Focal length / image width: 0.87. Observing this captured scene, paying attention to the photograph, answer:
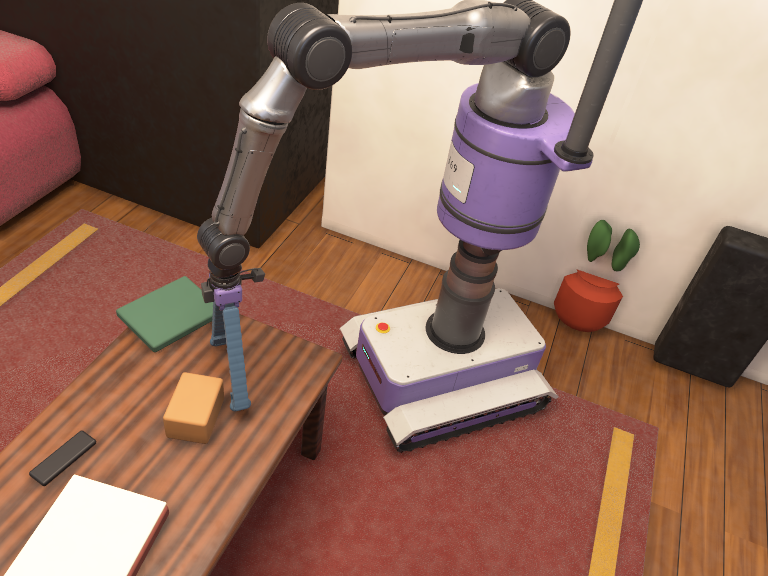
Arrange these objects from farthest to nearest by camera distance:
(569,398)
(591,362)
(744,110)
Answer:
1. (591,362)
2. (569,398)
3. (744,110)

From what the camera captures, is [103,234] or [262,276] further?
[103,234]

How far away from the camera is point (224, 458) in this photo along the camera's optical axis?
59.89 inches

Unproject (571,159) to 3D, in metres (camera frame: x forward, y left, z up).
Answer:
(1.486, -0.417, 0.286)

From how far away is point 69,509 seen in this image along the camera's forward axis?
53.00 inches

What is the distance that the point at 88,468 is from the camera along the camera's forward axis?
1.46 meters

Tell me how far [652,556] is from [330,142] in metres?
1.81

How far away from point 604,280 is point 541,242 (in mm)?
275

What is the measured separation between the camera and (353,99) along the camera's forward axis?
2.47 meters

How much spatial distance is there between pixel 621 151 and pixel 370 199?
0.99m

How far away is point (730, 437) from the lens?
2.33m

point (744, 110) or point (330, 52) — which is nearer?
point (330, 52)

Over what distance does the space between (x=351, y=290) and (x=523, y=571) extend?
1217mm

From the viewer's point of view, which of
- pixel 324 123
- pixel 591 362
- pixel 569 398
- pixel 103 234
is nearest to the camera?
pixel 569 398

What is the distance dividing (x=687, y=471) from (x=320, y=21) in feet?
6.12

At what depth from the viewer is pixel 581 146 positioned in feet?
4.86

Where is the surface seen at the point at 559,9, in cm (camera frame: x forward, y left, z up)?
(201.5, -52.9, 84.0)

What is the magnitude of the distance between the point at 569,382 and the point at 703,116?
1.00 m

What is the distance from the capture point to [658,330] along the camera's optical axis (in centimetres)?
257.6

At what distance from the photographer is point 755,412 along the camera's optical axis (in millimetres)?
2435

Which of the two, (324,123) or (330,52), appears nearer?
(330,52)

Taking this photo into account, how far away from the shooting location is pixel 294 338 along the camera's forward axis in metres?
1.81

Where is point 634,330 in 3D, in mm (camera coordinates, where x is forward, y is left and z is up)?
(2618, -981, -166)
